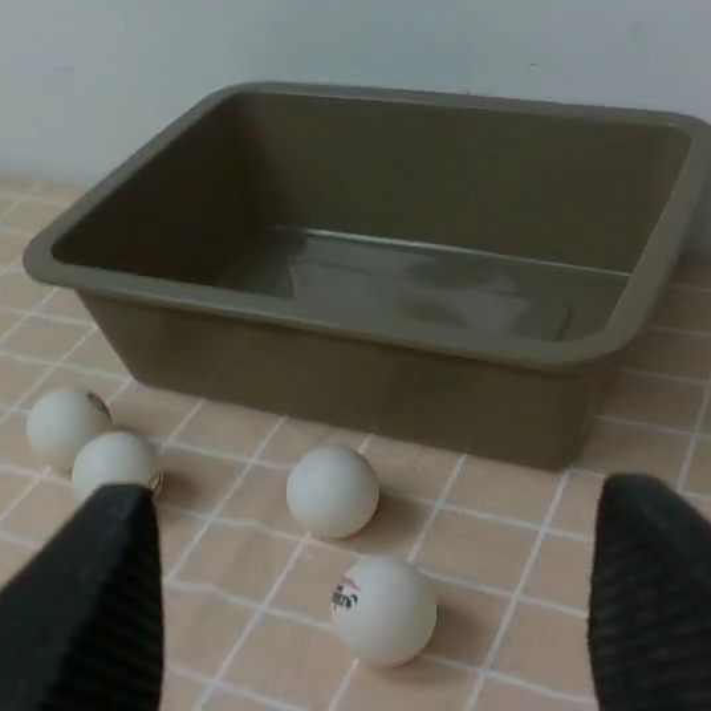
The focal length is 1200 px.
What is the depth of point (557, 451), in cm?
53.3
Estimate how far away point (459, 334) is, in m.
0.491
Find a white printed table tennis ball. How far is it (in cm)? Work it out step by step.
Position in the image: (381, 600)
Endpoints: (346, 572), (422, 648)
Span in pixels = √((422 − 346)² + (648 − 572)²) = 107 px
Actual span ≈ 3.9 cm
Distance = focal length × actual span ÷ span in pixels = 1200 × 3.9 ÷ 107 = 43.7 cm
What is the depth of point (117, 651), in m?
0.101
